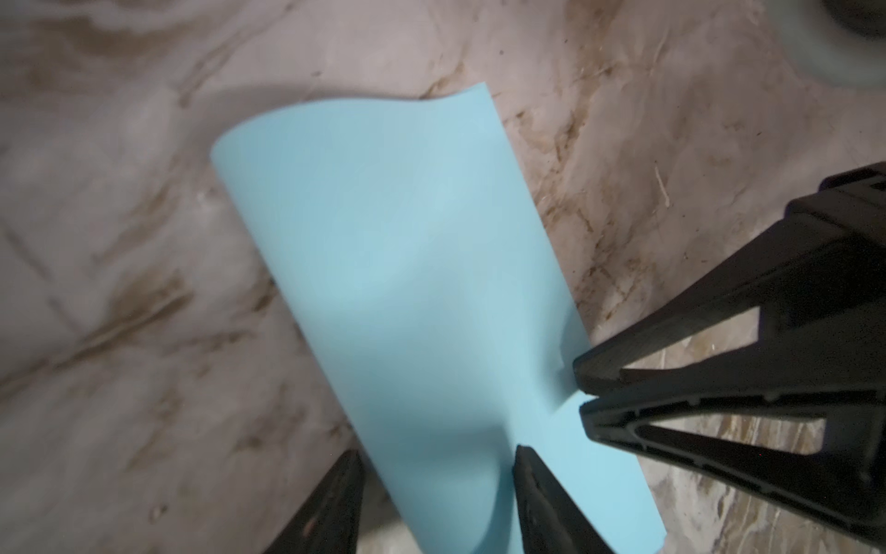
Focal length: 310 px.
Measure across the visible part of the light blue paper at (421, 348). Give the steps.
True size ≈ 9.0 cm
Edges: (331, 385), (567, 289)
Size in pixels = √((567 − 331)² + (385 − 289)²) = 255 px
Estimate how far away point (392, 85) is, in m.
0.099
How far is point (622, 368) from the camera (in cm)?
11.1
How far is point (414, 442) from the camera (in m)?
0.094
